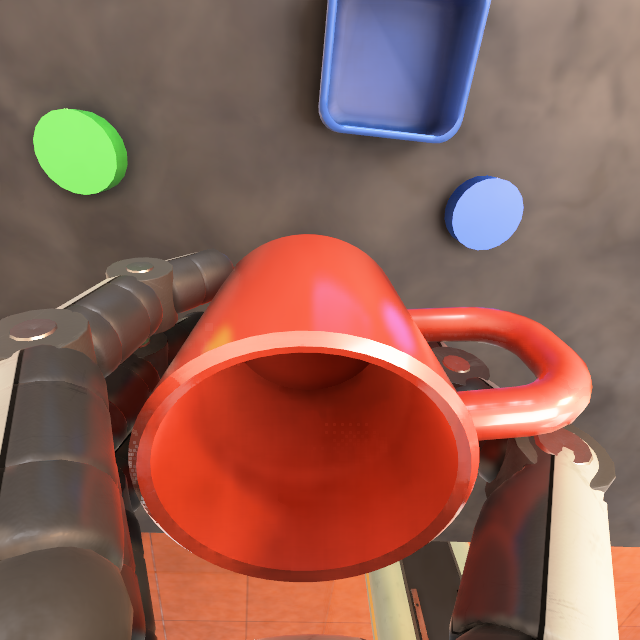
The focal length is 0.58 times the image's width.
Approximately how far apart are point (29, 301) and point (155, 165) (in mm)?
112

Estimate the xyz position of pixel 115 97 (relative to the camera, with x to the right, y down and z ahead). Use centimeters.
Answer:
(-9.4, -10.2, 17.4)

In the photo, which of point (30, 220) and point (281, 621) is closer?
point (30, 220)

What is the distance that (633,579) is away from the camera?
1.758 m

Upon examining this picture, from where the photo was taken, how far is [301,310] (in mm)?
67

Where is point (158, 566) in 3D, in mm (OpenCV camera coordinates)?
(-674, 1028, 1586)

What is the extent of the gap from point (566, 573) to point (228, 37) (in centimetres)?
21.0

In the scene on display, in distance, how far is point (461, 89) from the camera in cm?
15.5

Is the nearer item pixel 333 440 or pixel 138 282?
pixel 138 282

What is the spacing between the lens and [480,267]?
21.8 cm

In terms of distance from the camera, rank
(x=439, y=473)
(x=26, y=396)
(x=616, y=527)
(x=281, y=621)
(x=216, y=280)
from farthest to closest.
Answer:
(x=281, y=621)
(x=616, y=527)
(x=216, y=280)
(x=439, y=473)
(x=26, y=396)

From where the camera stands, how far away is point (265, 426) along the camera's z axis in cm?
12.5

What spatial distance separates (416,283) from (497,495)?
155 mm

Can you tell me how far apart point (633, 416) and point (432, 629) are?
24.17 inches

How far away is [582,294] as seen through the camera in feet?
0.749

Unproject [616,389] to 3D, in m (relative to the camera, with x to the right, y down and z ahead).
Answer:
(0.204, 0.048, 0.262)

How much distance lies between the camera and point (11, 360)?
6.2 cm

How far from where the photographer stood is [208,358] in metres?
0.061

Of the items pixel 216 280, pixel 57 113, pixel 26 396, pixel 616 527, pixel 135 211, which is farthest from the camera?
pixel 616 527

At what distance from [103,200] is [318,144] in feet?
0.371

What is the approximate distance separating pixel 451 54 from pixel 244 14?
3.59 inches

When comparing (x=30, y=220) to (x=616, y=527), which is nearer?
(x=30, y=220)

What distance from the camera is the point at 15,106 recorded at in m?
0.175
